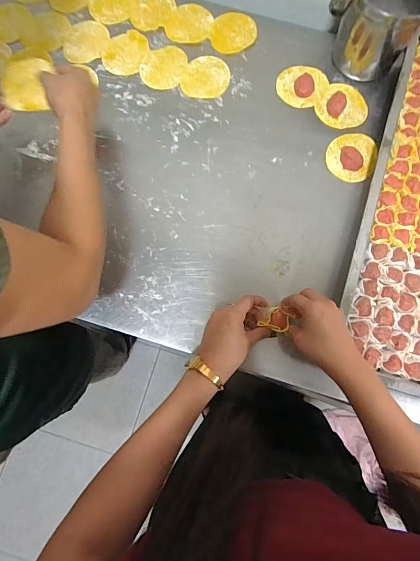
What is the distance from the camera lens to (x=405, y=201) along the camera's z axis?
1.618 feet

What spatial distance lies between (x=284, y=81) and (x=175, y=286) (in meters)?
0.394

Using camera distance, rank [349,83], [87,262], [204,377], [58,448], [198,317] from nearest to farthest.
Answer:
[87,262] < [204,377] < [198,317] < [349,83] < [58,448]

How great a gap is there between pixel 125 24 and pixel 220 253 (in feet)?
1.457

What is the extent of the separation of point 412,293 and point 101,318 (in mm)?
449

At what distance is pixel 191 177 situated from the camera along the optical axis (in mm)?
542

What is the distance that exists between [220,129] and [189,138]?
5.5 centimetres

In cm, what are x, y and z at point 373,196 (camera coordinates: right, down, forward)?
(23.8, -12.2, 48.1)

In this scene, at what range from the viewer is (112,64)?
22.88 inches

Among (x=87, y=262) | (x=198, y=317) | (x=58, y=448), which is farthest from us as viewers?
(x=58, y=448)

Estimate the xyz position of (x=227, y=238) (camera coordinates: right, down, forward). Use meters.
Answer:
(0.028, -0.065, 0.523)

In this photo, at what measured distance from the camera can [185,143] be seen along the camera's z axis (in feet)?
1.808

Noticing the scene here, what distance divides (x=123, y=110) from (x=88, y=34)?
0.533 ft

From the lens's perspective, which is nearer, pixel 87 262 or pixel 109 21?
pixel 87 262

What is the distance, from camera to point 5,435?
0.448 meters

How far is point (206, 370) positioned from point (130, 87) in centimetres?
48.2

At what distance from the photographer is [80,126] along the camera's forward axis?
0.423 meters

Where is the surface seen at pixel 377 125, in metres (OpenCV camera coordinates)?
(0.286, -0.266, 0.566)

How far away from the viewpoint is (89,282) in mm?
366

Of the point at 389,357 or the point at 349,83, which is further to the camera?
the point at 349,83

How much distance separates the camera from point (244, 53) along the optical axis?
1.901 feet

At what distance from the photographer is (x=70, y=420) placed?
1143mm

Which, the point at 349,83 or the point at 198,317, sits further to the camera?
the point at 349,83
